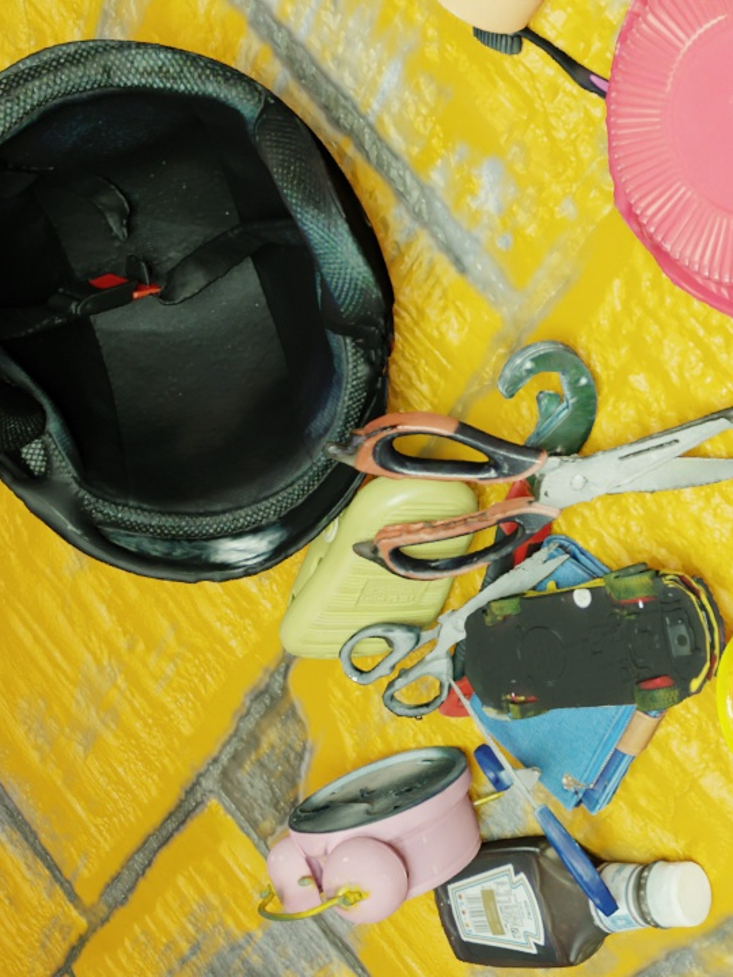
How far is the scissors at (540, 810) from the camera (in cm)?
70.0
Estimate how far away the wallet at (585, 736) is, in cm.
70.0
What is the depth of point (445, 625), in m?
0.70
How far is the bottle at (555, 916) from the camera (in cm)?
76.5
